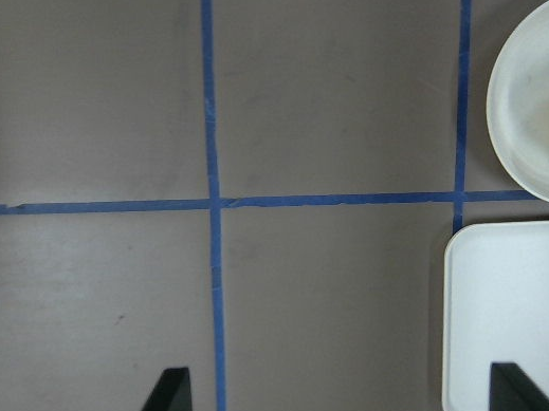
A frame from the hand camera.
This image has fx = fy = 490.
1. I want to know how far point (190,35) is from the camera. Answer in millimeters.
446 mm.
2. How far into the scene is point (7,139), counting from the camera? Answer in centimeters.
Its depth is about 46.0 cm.
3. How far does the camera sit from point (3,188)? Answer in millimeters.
Close to 468 mm.
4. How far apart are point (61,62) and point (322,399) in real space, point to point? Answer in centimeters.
It comes to 41.3 cm.
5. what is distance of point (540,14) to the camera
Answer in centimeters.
Point (540,14) sits about 42.5 cm away.
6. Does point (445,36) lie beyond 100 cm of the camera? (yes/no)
No
